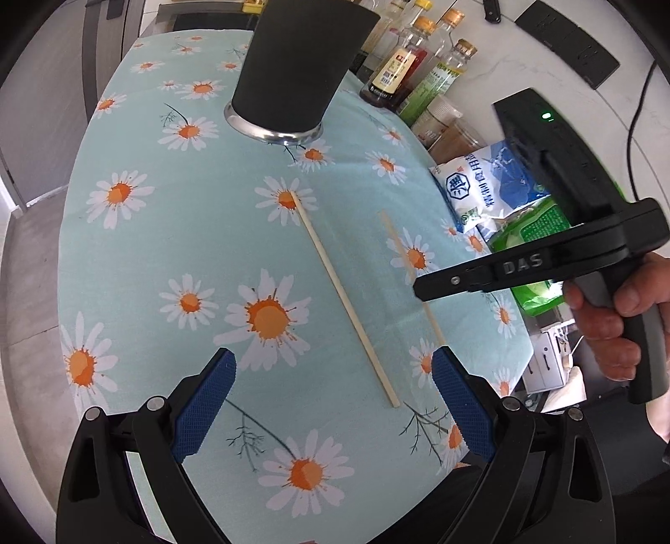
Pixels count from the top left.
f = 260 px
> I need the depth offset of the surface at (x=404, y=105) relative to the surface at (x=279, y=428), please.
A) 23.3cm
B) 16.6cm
A
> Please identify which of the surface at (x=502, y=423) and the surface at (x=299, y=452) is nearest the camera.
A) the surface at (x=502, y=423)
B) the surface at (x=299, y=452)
A
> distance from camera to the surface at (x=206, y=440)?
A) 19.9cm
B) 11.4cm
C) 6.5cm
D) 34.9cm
B
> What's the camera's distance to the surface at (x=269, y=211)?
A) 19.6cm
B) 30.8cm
A
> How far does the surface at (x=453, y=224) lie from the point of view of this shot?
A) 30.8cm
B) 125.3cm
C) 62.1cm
A
